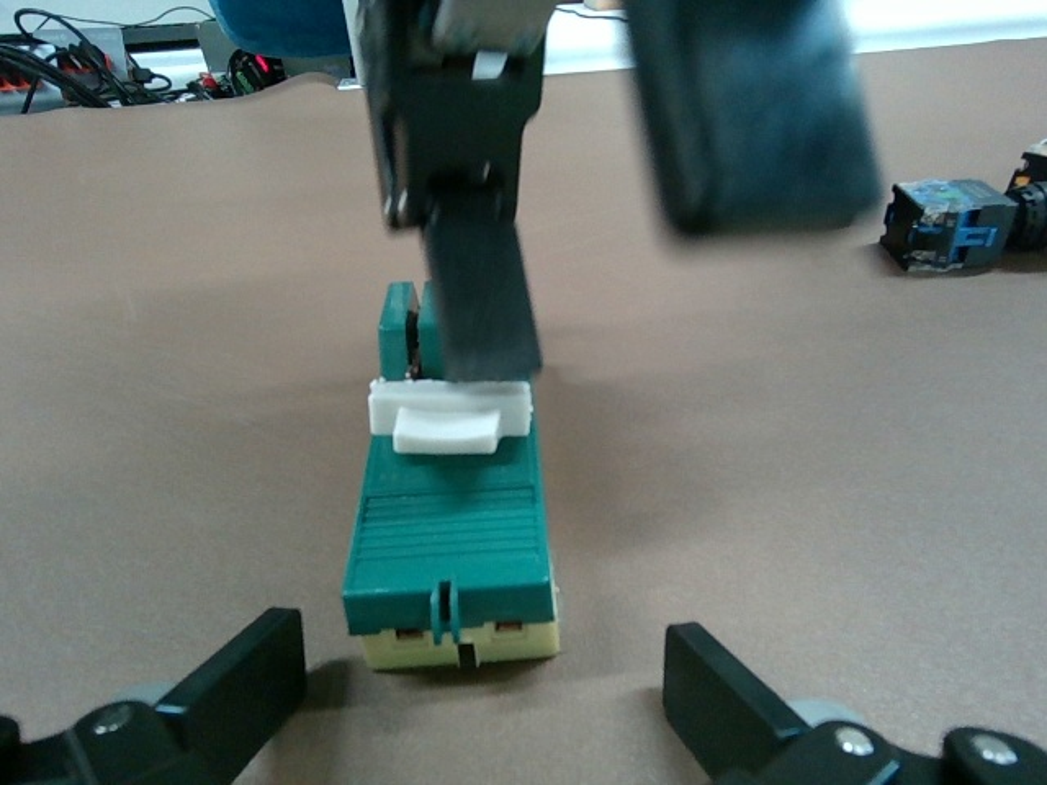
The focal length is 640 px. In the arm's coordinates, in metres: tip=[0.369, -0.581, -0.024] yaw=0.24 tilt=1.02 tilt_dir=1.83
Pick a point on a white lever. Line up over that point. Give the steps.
White lever: at (449, 416)
Going straight down, the gripper lands at: (488, 639)
Offset right in the picture ~ -0.004 m
Offset up in the picture ~ 0.020 m
Picture right, in the arm's axes = (cos(yaw), sin(yaw)) = (cos(0.24), sin(0.24)) = (0.971, 0.238)
Picture up, in the arm's axes = (-sin(yaw), cos(yaw)) = (-0.238, 0.971)
Move = offset right * picture right + offset up * picture up = -0.004 * (0.971, 0.238) + 0.020 * (-0.238, 0.971) = (-0.009, 0.018) m
Target = tip + move = (0.369, -0.581) + (-0.009, 0.018) = (0.360, -0.563) m
Distance to move = sqrt((-0.009)**2 + 0.018**2) = 0.02012 m
Lined up before moving (within 0.02 m)? 0.02012 >= 0.02, so no
